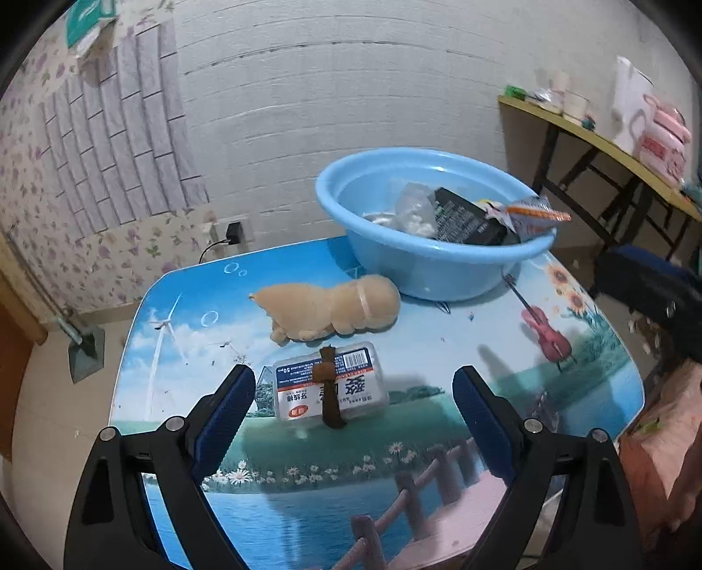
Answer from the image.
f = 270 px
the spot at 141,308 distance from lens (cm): 27.0
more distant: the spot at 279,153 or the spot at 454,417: spot at 279,153
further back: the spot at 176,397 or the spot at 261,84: spot at 261,84
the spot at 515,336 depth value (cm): 22.9
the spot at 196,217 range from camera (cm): 71.4
